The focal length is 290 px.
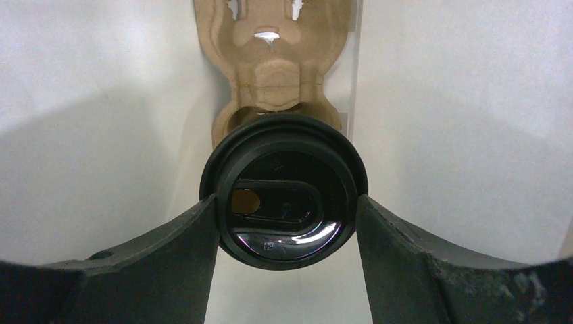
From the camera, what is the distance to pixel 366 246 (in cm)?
12.5

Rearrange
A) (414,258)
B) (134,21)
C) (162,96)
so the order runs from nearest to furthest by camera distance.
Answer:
(414,258), (134,21), (162,96)

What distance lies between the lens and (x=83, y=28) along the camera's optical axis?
0.592 feet

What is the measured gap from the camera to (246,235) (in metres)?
0.142

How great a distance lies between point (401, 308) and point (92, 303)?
80mm

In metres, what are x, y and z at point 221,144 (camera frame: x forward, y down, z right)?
(0.140, -0.010, -0.032)

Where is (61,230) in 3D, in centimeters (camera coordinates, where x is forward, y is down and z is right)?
(20.5, 4.6, -16.2)

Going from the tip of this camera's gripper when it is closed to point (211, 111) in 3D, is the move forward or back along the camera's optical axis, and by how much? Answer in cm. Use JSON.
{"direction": "forward", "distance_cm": 10.6}

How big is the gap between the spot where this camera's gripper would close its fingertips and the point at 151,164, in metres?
0.139

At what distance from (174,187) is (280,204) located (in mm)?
145

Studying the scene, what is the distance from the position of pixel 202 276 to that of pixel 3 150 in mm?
156

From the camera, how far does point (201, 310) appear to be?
113 millimetres

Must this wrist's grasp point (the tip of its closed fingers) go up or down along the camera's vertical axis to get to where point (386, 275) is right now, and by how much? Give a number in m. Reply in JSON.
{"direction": "down", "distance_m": 0.020}

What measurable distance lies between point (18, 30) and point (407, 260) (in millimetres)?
226

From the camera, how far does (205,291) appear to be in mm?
119

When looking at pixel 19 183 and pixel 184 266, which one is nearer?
pixel 184 266

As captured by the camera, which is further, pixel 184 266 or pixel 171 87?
pixel 171 87

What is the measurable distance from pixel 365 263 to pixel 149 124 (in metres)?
0.186

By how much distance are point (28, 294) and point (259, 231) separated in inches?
4.07

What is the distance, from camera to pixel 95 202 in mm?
214

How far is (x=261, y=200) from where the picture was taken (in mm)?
142

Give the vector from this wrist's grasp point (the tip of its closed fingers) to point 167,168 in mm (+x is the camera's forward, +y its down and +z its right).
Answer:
(94, -16, -101)

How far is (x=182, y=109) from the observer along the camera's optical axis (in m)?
0.237

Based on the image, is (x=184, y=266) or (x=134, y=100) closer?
(x=184, y=266)

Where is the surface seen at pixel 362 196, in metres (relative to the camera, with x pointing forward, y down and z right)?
(0.140, 0.015, 0.035)

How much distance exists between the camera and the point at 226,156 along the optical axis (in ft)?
0.464

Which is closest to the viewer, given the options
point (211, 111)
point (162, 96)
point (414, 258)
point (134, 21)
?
point (414, 258)
